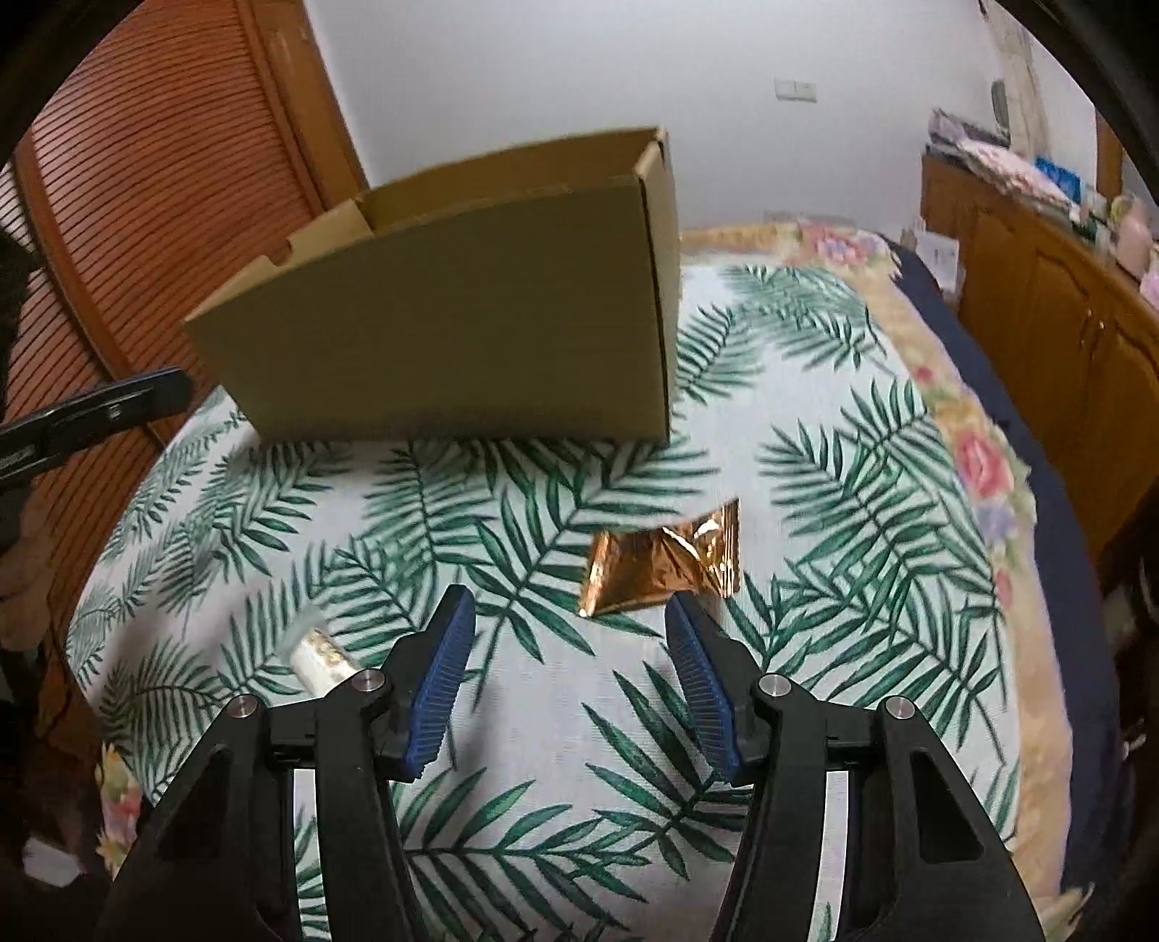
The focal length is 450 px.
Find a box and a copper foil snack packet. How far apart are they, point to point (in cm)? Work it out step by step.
Box: pixel (505, 292), depth: about 15.9 cm
Copper foil snack packet: pixel (634, 570), depth: about 16.7 cm
Offset in the image plane: about 11.7 cm
Depth offset = 16.7 - 15.9 = 0.8 cm
Straight-line distance = sqrt(offset in the image plane^2 + depth offset^2) = sqrt(11.7^2 + 0.8^2) = 11.7 cm
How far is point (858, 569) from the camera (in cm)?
14.5
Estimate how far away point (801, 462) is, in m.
0.183
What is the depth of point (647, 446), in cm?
20.9
